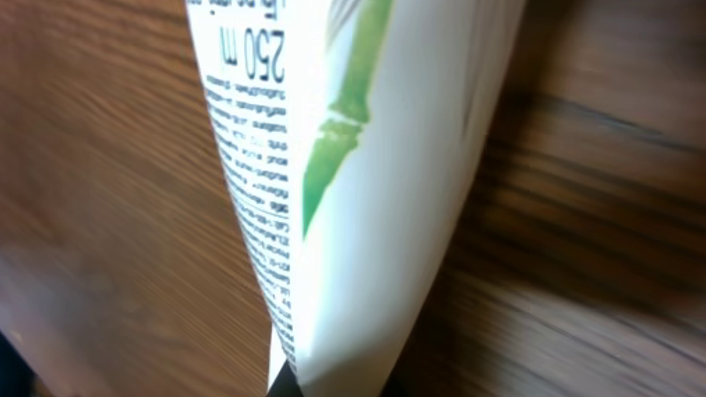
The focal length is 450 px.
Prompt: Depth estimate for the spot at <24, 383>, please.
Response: 154.4 cm

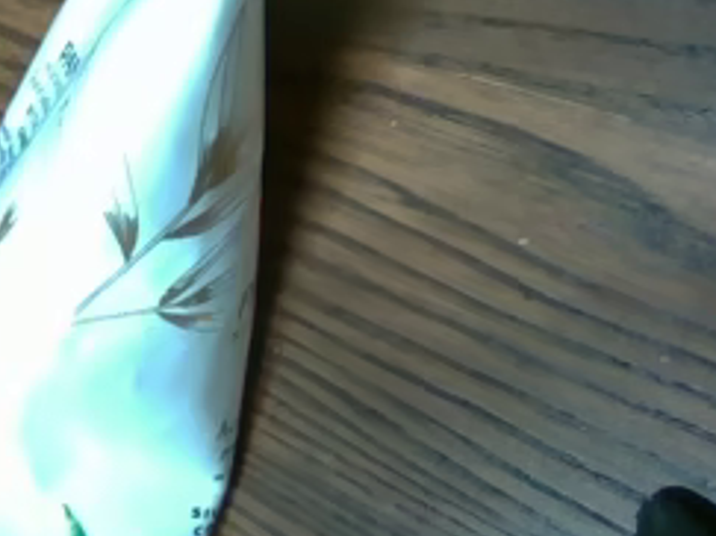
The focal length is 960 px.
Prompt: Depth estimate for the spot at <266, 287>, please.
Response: 16.4 cm

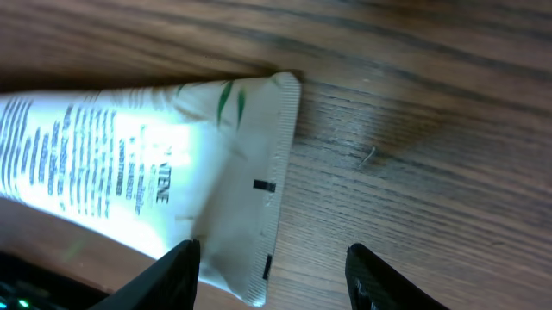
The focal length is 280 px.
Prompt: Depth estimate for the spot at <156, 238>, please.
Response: 10.0 cm

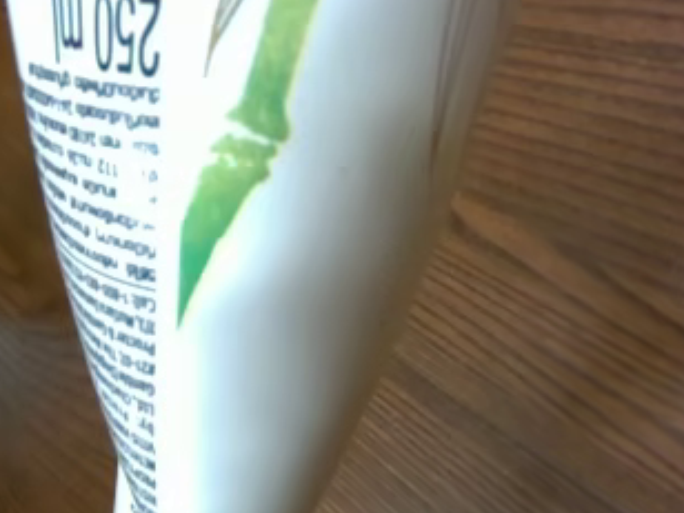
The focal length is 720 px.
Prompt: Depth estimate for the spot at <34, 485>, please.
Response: 41.5 cm

